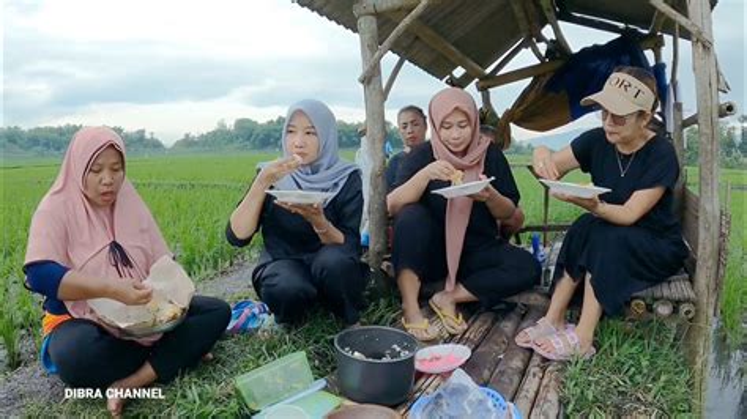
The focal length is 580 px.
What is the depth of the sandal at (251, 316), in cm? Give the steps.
Opposite edges: (231, 315), (270, 315)
Physical span ≈ 20.5 cm
Span in the image = 270 - 231 = 39 px
Depth = focal length * physical span / span in the image = 580 * 20.5 / 39 = 304.9 cm
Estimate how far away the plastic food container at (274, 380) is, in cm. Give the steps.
Opposite edges: (241, 396), (309, 365)
Physical span ≈ 28.3 cm
Span in the image = sqrt((309 - 241)^2 + (396 - 365)^2) = 75 px
Depth = focal length * physical span / span in the image = 580 * 28.3 / 75 = 218.9 cm
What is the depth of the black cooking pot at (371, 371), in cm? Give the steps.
Opposite edges: (333, 347), (419, 347)
Physical span ≈ 31.2 cm
Span in the image = 419 - 333 = 86 px
Depth = focal length * physical span / span in the image = 580 * 31.2 / 86 = 210.4 cm
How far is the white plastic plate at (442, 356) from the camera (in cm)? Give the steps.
Opposite edges: (415, 355), (470, 355)
Physical span ≈ 23.7 cm
Span in the image = 470 - 415 = 55 px
Depth = focal length * physical span / span in the image = 580 * 23.7 / 55 = 249.9 cm
